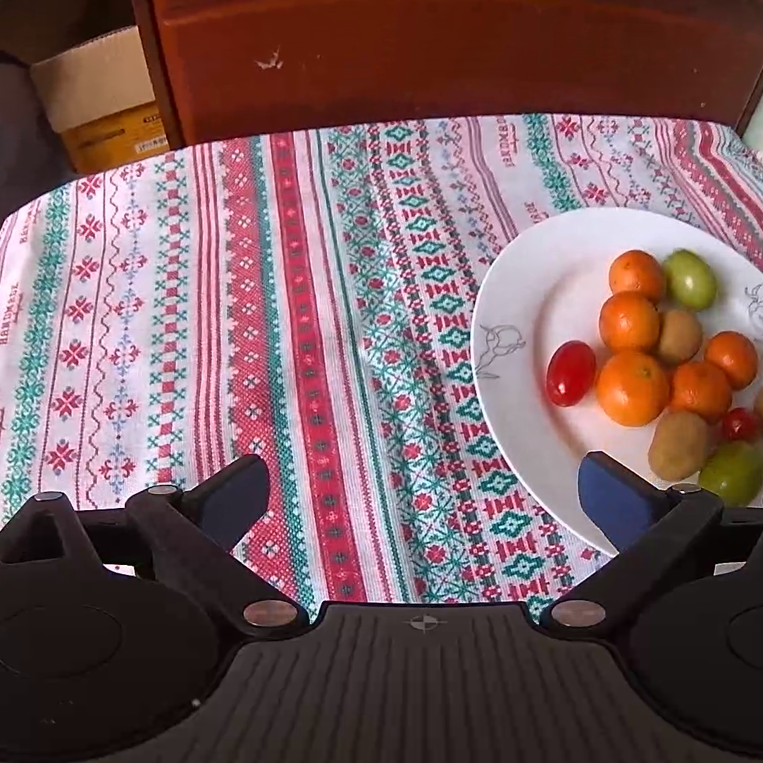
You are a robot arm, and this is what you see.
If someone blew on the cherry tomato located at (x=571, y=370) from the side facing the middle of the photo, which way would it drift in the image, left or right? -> right
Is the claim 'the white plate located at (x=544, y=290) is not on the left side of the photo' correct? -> yes
